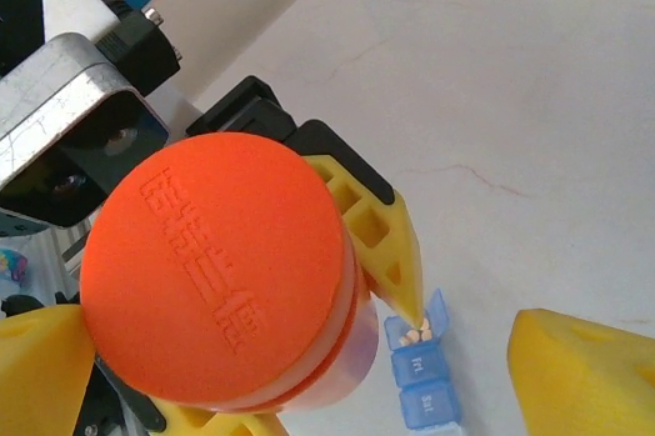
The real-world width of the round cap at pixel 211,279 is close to 4.8 centimeters.
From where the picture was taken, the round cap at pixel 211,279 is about 8.5 centimeters away.
